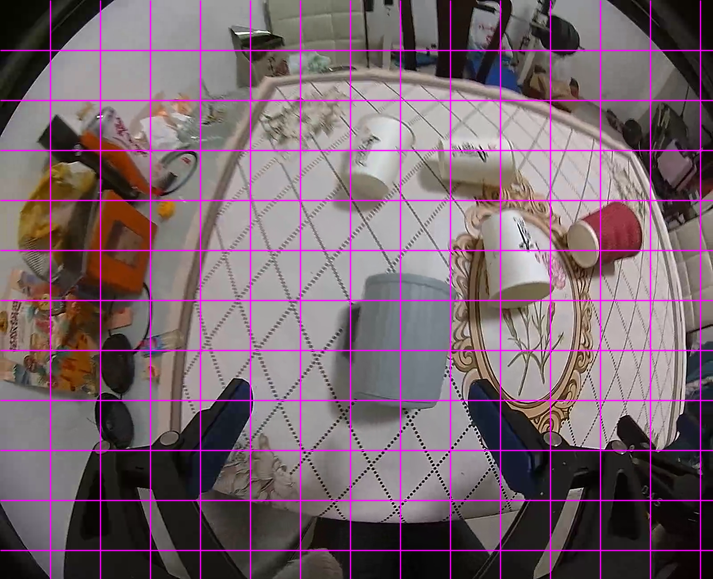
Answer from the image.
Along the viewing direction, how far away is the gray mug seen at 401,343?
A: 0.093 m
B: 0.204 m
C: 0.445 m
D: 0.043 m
B

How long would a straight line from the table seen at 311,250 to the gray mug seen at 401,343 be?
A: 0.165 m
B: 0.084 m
A

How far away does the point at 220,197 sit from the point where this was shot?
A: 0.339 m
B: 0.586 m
A

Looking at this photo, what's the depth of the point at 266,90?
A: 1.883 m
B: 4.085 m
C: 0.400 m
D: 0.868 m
C

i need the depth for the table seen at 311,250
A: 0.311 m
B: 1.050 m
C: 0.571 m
A

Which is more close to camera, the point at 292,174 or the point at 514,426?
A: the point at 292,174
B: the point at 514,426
B

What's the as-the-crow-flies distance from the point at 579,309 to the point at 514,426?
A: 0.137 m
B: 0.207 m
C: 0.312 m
C

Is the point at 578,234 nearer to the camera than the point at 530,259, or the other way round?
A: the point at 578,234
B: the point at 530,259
B

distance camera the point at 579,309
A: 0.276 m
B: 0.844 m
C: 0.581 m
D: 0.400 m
A

